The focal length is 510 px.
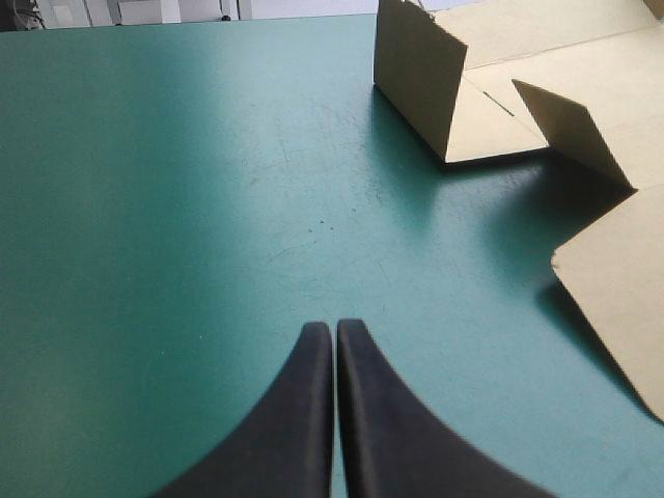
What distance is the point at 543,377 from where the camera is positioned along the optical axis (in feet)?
1.004

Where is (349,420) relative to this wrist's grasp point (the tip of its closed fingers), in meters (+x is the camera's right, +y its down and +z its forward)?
(0.002, 0.002, -0.032)

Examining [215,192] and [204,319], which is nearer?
[204,319]

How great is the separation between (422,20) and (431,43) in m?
0.024

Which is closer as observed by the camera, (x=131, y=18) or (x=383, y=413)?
(x=383, y=413)

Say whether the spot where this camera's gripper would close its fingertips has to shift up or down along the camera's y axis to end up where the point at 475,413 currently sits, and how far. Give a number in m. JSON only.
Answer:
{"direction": "down", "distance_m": 0.074}

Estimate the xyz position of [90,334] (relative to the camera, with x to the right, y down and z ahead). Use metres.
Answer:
(-0.148, 0.069, 0.322)

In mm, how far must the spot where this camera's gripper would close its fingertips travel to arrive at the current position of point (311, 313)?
219

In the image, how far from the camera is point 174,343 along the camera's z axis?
1.042 feet

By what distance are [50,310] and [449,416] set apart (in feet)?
0.842

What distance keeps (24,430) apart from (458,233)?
0.308 metres

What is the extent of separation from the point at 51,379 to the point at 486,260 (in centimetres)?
29.3

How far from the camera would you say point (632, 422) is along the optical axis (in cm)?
28.6

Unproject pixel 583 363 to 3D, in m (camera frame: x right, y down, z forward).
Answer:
(0.154, 0.085, 0.314)

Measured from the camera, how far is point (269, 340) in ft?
1.051

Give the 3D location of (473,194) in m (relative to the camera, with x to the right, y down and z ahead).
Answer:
(0.124, -0.025, 0.439)

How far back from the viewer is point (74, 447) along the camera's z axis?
26.8 cm

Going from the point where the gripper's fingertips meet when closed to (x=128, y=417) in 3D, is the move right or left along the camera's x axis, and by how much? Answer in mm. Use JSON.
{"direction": "left", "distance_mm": 110}

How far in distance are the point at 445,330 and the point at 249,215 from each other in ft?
0.582

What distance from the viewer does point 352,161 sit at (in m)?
0.474

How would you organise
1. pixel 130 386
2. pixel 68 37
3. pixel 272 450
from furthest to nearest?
pixel 68 37
pixel 130 386
pixel 272 450

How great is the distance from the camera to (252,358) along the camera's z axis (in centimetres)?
31.1

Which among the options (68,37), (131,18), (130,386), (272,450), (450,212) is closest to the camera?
(272,450)

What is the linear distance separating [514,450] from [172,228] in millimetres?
277

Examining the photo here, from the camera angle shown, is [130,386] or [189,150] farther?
[189,150]

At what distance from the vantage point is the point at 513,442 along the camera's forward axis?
0.276m

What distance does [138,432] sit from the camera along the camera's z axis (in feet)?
0.904
